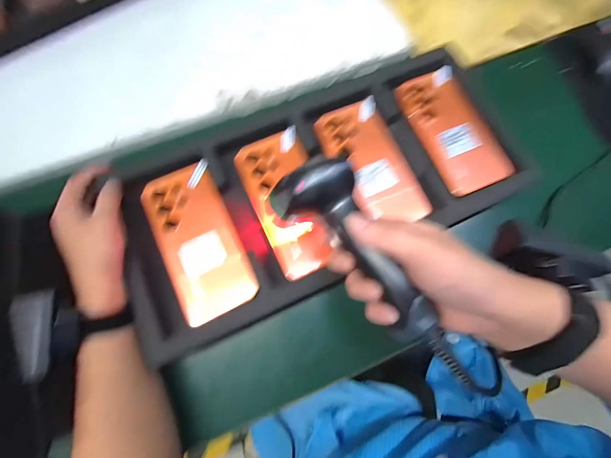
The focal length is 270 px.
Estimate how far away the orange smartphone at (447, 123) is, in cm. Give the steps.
Edge pixels: (420, 75), (486, 187)
Physical size parallel to the image plane ≈ 16.8 cm
Apparent size = √((486 − 420)² + (187 − 75)²) = 130 px
Depth = focal length × physical size ÷ apparent size = 270 × 16.8 ÷ 130 = 34.9 cm
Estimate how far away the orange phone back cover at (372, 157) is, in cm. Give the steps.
Edge pixels: (347, 105), (409, 220)
Physical size parallel to the image plane ≈ 16.1 cm
Apparent size = √((409 − 347)² + (220 − 105)²) = 131 px
Depth = focal length × physical size ÷ apparent size = 270 × 16.1 ÷ 131 = 33.2 cm
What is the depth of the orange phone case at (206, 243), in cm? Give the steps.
Edge pixels: (169, 173), (228, 312)
Physical size parallel to the image plane ≈ 16.8 cm
Apparent size = √((228 − 169)² + (312 − 173)²) = 151 px
Depth = focal length × physical size ÷ apparent size = 270 × 16.8 ÷ 151 = 30.0 cm
